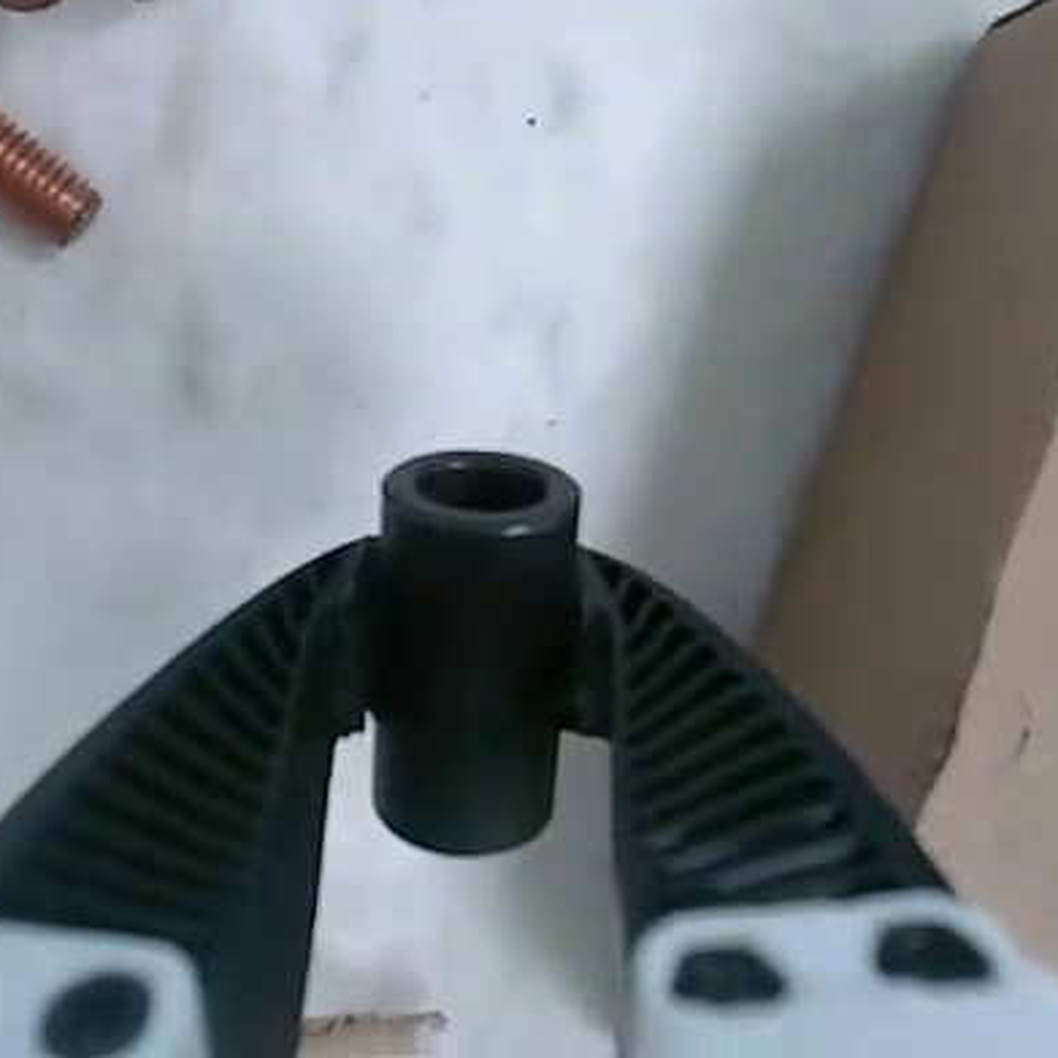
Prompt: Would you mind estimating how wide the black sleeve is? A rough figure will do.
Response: approx. 2 cm

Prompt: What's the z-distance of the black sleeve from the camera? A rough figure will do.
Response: approx. 12 cm

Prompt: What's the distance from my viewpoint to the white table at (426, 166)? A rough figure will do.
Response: approx. 17 cm

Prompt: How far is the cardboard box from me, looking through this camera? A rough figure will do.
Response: approx. 15 cm

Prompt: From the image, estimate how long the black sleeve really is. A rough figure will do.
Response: approx. 4 cm

